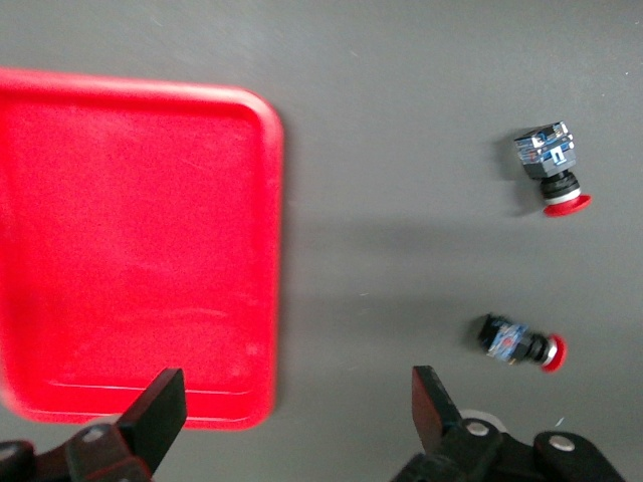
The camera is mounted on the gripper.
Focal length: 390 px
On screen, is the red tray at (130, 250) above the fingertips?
Yes.
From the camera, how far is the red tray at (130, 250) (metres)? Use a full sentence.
In this image, the depth of the red tray at (130, 250) is roughly 0.375 m.
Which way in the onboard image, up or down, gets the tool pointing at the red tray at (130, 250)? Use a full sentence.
In the camera picture, the vertical way to aim at the red tray at (130, 250) is up.
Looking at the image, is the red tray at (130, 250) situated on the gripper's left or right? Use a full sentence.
In this image, the red tray at (130, 250) sits on the gripper's left.
